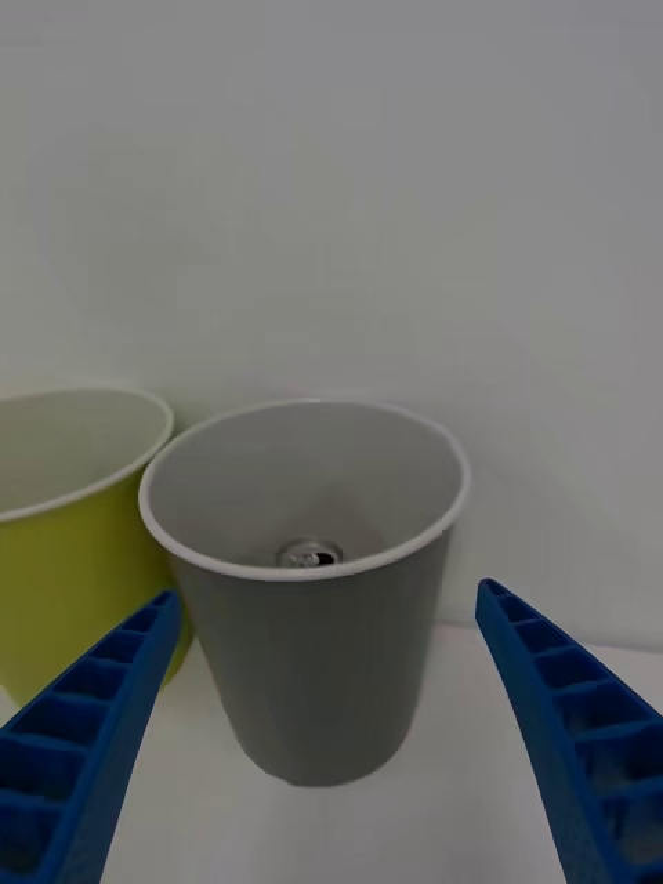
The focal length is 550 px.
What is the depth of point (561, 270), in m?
0.35
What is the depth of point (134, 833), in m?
0.37
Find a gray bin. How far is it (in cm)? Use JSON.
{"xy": [311, 575], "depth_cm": 26.2}
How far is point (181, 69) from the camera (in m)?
0.36
